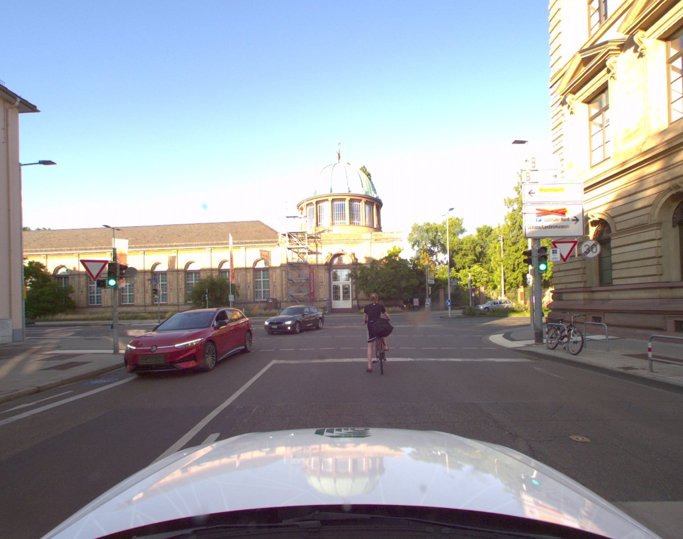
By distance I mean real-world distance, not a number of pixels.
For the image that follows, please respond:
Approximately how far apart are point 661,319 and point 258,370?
11.8m

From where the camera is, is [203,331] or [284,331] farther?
[284,331]

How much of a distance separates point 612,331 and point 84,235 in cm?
6557

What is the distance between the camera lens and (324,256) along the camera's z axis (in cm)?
4541

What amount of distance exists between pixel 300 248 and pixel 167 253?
19.4 meters

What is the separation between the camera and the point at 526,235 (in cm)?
1135

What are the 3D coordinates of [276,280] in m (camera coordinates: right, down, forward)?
(-9.08, 1.55, 46.03)

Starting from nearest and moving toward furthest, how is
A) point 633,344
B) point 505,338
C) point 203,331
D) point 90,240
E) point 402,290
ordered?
point 203,331
point 633,344
point 505,338
point 402,290
point 90,240

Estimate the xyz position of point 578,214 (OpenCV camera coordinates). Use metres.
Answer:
(7.82, -1.76, 11.40)

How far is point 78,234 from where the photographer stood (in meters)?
53.8

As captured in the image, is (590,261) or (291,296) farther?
(291,296)

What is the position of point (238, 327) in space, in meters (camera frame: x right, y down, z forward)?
(-3.17, 1.76, 10.15)

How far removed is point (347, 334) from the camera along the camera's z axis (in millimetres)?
16126

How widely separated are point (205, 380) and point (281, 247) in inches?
1544

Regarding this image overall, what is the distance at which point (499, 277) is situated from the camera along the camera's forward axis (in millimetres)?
47102

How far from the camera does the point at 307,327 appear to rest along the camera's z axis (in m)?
18.3

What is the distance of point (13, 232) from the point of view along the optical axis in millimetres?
15638

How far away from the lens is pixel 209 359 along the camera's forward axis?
783 centimetres

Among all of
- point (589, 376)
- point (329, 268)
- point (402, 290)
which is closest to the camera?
point (589, 376)

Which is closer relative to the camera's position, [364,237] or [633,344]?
[633,344]

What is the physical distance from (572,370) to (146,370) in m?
9.51

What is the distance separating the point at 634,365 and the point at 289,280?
3914cm

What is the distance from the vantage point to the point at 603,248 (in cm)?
1349
